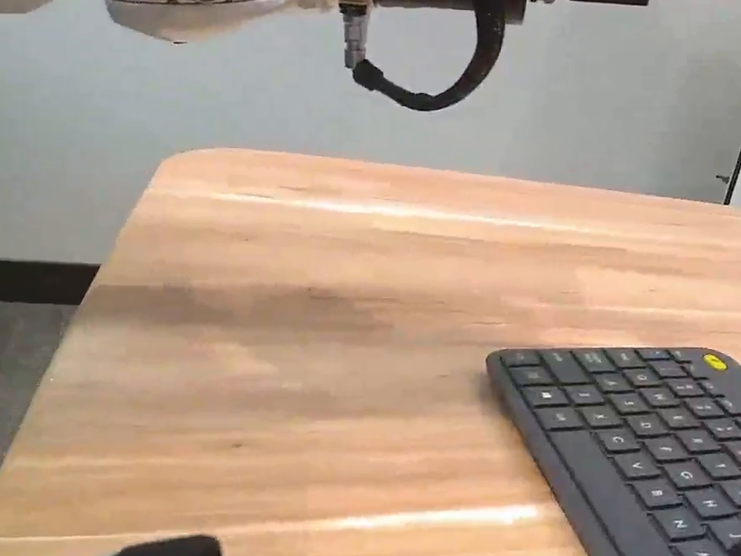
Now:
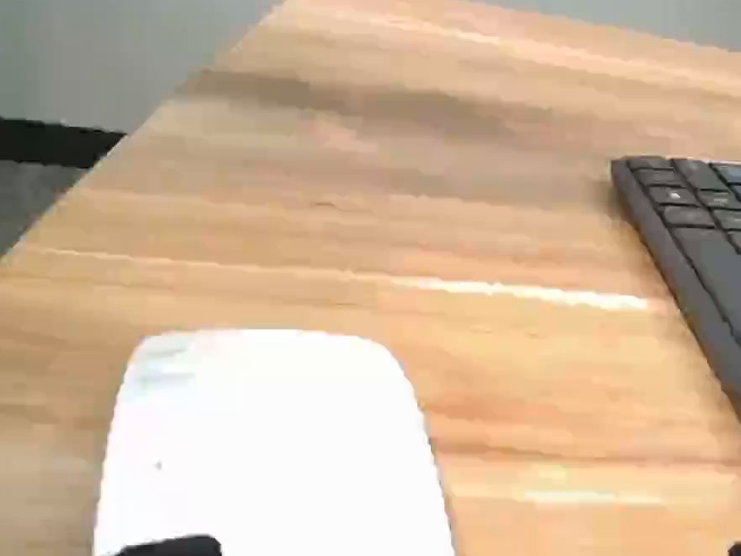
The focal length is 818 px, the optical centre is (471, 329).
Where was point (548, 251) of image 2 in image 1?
[442, 464]
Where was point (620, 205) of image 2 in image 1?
[498, 403]
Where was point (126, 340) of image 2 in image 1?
out of view
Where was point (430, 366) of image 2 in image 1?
out of view
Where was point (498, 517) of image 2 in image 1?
out of view
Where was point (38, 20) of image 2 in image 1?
out of view
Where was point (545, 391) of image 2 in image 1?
out of view
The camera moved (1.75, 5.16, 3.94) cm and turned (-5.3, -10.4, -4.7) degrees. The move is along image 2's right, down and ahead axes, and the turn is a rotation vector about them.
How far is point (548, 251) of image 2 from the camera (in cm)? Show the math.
Match in image 1: (442, 464)
Lens distortion: small
Corrected for the turn = (442, 464) rotated by (5.3, 10.4, 4.7) degrees = (583, 391)
Shift in y = 391 - 251 = 140 px
Pixels from centre = 391 - 329 = 62 px
Depth = (focal length * move down - pixels from centre * move ahead) / shift = (818 * 5.16 - 62 * 3.94) / 140 = (4220.88 - 244.28) / 140 = 3976.6 / 140 = 28.4 cm
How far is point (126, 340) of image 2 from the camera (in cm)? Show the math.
Match in image 1: out of view, so can't triangulate
Estimated depth ~ 19.3 cm
